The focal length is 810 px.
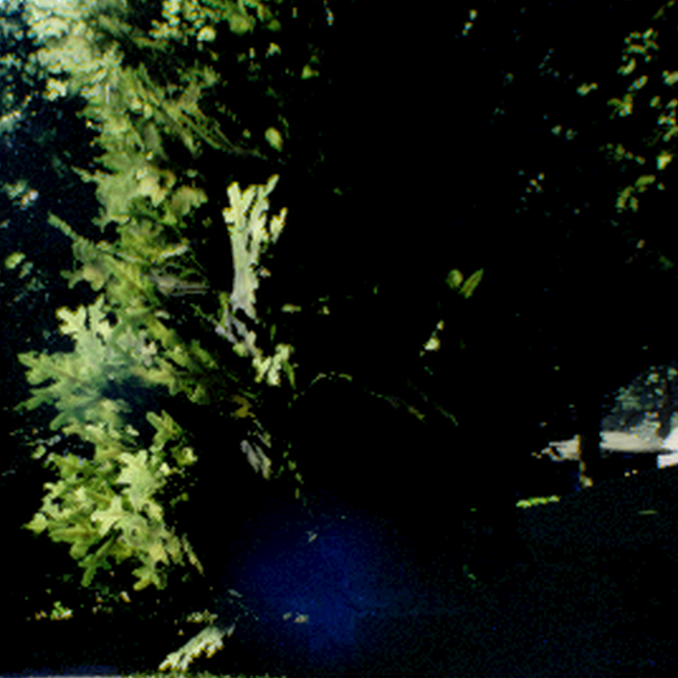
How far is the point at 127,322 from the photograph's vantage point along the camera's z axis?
1330 centimetres

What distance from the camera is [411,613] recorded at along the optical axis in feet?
74.5

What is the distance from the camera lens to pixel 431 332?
44.8 ft

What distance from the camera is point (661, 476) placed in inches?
1477

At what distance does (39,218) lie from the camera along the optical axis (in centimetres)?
3180

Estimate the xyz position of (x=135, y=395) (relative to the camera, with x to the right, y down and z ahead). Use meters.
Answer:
(-4.11, 1.17, 15.71)

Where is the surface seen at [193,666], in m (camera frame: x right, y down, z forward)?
(-3.19, 7.21, 16.63)

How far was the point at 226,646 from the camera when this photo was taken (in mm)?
18617

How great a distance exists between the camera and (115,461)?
17.2 metres

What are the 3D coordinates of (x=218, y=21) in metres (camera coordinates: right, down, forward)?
(-2.50, -5.98, 16.68)

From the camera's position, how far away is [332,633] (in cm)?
1604

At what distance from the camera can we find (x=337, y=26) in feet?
51.4
